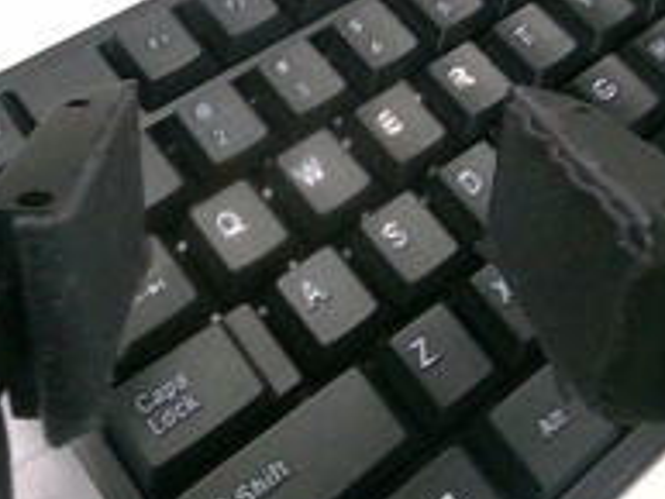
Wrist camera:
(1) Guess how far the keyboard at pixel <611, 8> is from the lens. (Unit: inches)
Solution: around 6.4 in
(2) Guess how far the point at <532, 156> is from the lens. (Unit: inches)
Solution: around 4.0 in
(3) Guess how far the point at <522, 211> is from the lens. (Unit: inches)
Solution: around 4.1 in
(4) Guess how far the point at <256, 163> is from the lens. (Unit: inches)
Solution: around 5.5 in
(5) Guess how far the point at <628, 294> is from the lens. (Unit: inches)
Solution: around 3.2 in
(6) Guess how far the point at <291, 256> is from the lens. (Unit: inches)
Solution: around 5.3 in
